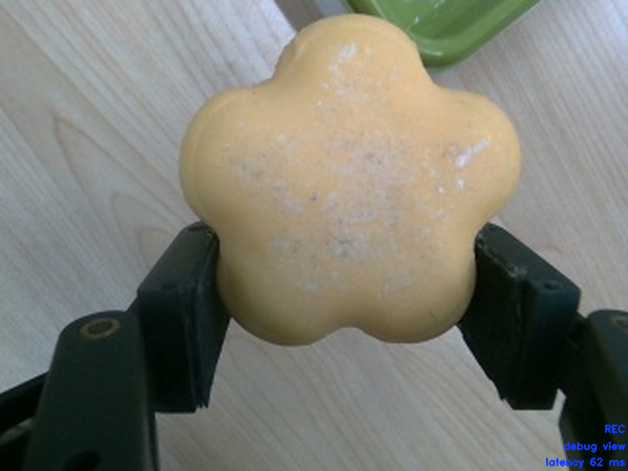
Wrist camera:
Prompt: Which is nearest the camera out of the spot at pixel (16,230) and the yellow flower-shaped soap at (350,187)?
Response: yellow flower-shaped soap at (350,187)

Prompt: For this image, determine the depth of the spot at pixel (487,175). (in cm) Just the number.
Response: 6.8

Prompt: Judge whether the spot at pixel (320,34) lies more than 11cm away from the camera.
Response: no

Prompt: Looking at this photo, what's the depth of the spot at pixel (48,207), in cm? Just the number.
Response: 14.7

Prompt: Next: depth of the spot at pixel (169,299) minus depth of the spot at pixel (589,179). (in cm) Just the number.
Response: -11.2

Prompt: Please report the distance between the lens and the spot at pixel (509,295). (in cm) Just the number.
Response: 7.2

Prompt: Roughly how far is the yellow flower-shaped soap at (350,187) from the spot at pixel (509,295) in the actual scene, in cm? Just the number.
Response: 3.3

